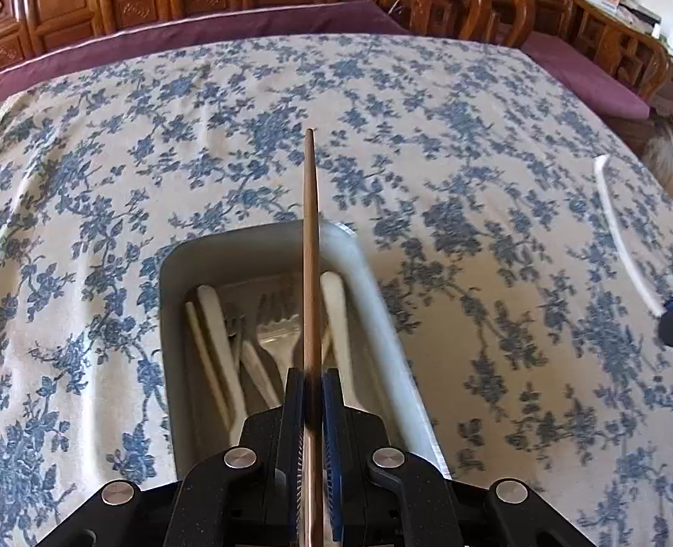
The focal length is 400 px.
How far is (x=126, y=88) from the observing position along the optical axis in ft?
1.478

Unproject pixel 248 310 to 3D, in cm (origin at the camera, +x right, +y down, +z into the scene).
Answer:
(-6.0, 2.5, 26.3)

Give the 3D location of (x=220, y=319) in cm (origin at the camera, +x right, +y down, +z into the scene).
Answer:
(-7.6, 3.0, 25.0)

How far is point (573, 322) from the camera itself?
28.5 centimetres

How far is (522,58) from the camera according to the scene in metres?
0.648

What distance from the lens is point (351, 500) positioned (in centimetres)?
7.0

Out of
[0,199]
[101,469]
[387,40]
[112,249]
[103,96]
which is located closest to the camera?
[101,469]

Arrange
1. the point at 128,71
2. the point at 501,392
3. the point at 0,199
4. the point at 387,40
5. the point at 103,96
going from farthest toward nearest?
the point at 387,40 > the point at 128,71 > the point at 103,96 > the point at 0,199 > the point at 501,392

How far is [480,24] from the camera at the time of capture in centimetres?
69.3

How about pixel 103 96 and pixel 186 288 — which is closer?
pixel 186 288

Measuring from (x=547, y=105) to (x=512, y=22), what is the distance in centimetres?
38.7

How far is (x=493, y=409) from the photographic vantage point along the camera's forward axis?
0.783ft

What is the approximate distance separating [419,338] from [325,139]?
233mm

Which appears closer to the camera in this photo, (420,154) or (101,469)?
(101,469)

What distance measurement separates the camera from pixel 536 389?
24.9 centimetres

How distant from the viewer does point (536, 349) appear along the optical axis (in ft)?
0.879

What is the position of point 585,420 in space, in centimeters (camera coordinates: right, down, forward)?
(18.5, 10.6, 23.5)

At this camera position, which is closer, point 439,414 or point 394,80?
point 439,414

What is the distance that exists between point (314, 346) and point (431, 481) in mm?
69

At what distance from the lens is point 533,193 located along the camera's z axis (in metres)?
0.377

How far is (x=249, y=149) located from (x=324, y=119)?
9.7 centimetres

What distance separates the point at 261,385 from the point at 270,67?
1.464 ft

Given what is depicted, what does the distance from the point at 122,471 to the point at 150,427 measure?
34 millimetres
